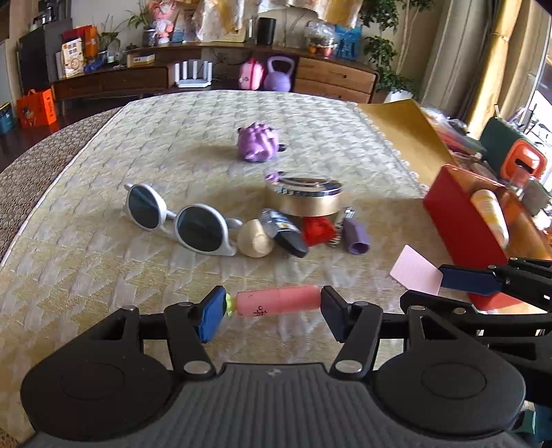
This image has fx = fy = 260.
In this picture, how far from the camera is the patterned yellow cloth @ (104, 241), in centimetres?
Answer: 20.5
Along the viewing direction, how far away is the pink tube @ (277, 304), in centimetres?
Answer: 14.4
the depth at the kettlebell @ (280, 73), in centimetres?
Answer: 143.6
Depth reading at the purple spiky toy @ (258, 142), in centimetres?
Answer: 29.4
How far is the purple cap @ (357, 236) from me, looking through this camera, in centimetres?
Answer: 22.7
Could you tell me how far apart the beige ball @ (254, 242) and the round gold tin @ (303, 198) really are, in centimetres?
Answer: 6.0
